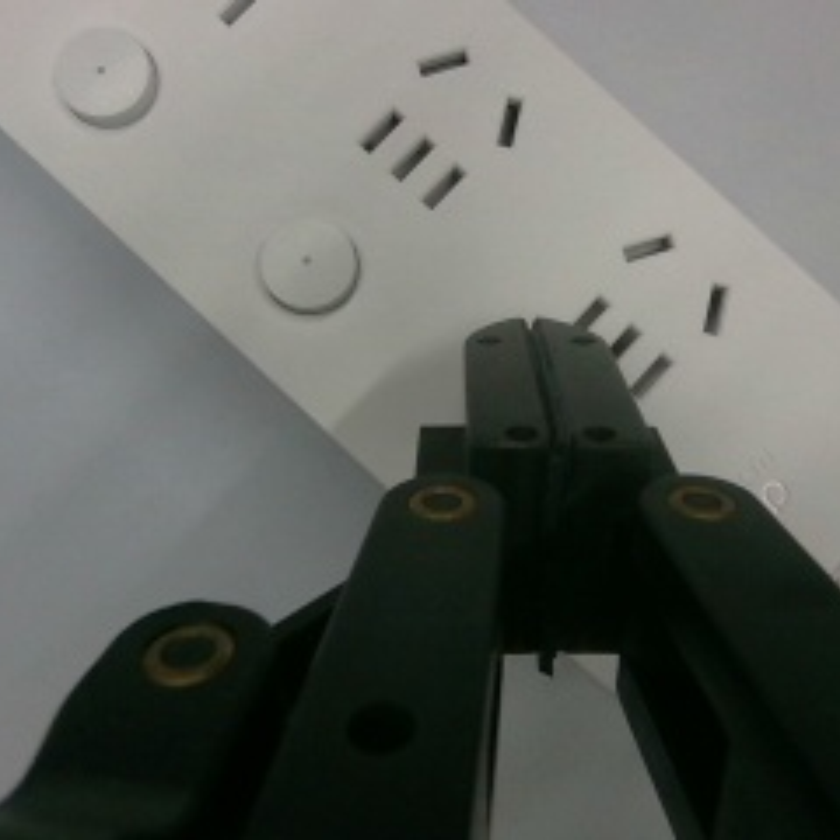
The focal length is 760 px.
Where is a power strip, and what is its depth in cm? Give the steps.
Location: (379, 183)
Endpoints: (270, 375), (561, 53)
Apparent size = √((561 - 270)² + (375 - 53)²) = 434 px
Actual size ≈ 6.7 cm
Depth = focal length × actual size / apparent size = 760 × 6.7 / 434 = 11.7 cm
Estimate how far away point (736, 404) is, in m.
0.114
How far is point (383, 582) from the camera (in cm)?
6.5
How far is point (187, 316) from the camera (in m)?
0.143
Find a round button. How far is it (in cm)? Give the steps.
Location: (106, 68)
Endpoints: (70, 41), (141, 113)
Apparent size = √((141 - 70)² + (113 - 41)²) = 101 px
Actual size ≈ 1.6 cm
Depth = focal length × actual size / apparent size = 760 × 1.6 / 101 = 12.0 cm
